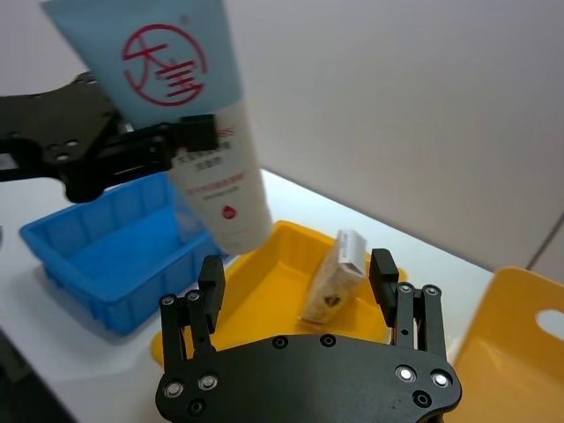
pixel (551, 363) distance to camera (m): 0.385
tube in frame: True.
